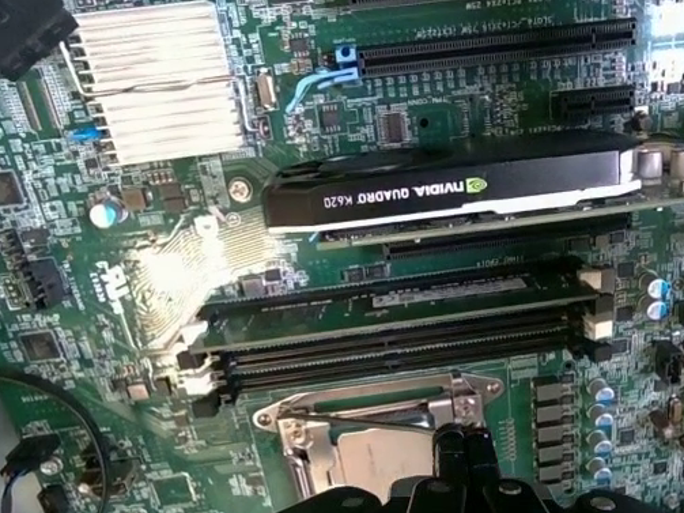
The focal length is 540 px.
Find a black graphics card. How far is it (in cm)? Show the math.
Location: (559, 169)
Edges: (264, 200), (632, 162)
Apparent size = √((632 - 264)² + (200 - 162)²) = 370 px
Physical size ≈ 8.5 cm
Depth = focal length · physical size / apparent size = 540 · 8.5 / 370 = 12.4 cm
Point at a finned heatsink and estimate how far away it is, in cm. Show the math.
Location: (151, 65)
Edges: (145, 7), (165, 159)
Apparent size = √((165 - 145)² + (159 - 7)²) = 153 px
Physical size ≈ 4.4 cm
Depth = focal length · physical size / apparent size = 540 · 4.4 / 153 = 15.5 cm
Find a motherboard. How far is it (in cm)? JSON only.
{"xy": [172, 280], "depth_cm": 19.3}
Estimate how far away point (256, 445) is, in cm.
22.1
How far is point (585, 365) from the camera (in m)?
0.221
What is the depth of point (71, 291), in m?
0.191
